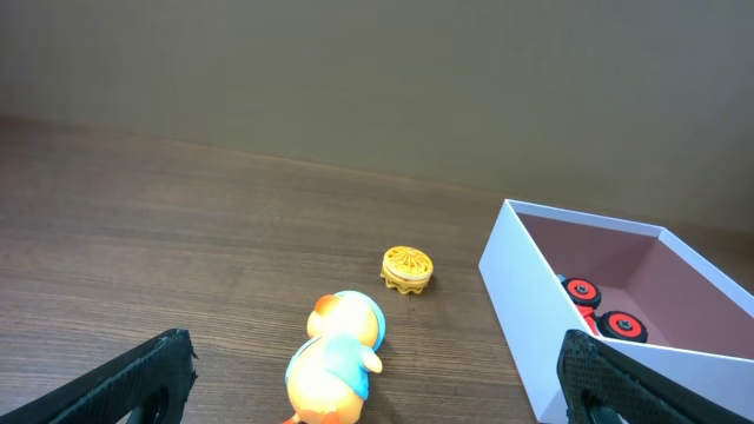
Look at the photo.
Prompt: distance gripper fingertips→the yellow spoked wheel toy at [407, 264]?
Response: about 29.1cm

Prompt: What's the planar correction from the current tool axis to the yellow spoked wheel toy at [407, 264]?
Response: 3.0cm to the right; 14.3cm down

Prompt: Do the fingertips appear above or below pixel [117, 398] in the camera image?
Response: above

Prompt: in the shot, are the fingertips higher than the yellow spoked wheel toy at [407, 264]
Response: no

